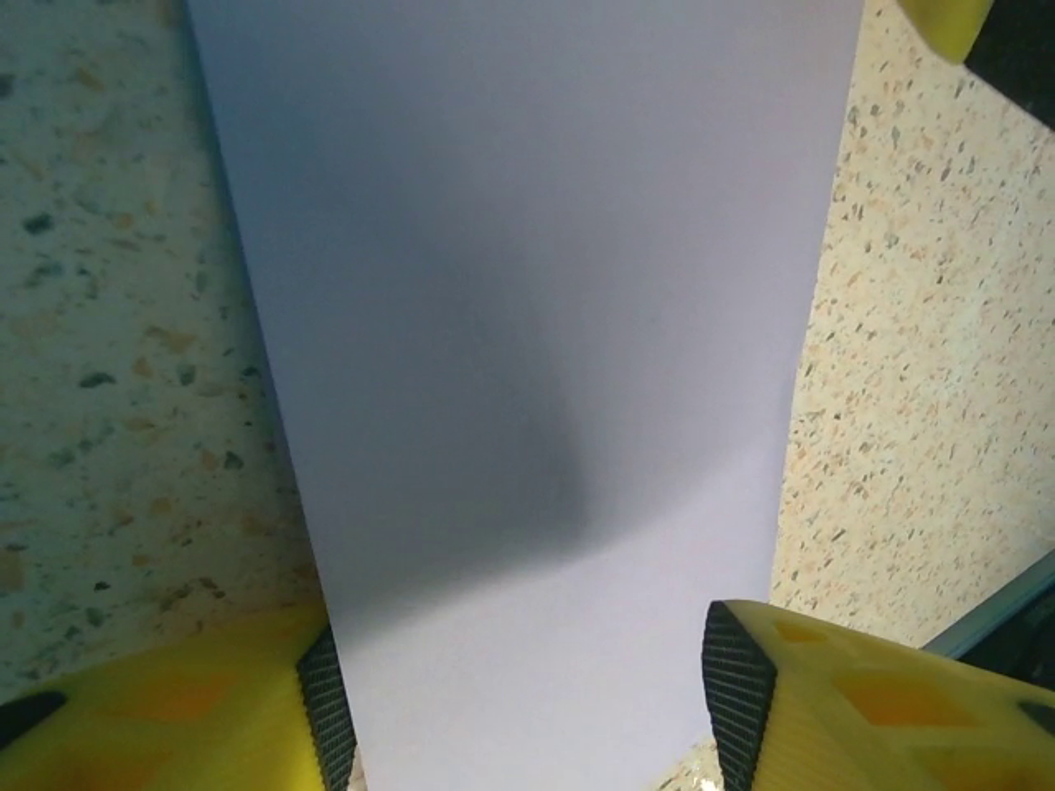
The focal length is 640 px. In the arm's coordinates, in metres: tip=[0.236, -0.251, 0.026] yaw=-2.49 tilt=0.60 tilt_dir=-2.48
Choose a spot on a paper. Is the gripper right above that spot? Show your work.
Paper: at (533, 221)
Where the gripper would land: (482, 568)
Gap right in the image ≈ 0.009 m
Gap up in the image ≈ 0.055 m
Image right, in the arm's axes = (cos(yaw), sin(yaw)) = (cos(-2.49), sin(-2.49)) = (-0.795, -0.606)
Image up, in the arm's axes = (-sin(yaw), cos(yaw)) = (0.606, -0.795)
Move = gap right × image right + gap up × image up = 0.009 × (-0.795, -0.606) + 0.055 × (0.606, -0.795) = (0.026, -0.049) m
Target = tip + move = (0.236, -0.251) + (0.026, -0.049) = (0.262, -0.300) m
Distance to move = √(0.026² + (-0.049)²) = 0.055 m
Lined up (within 0.02 m)? 0.055 ≥ 0.02, so no
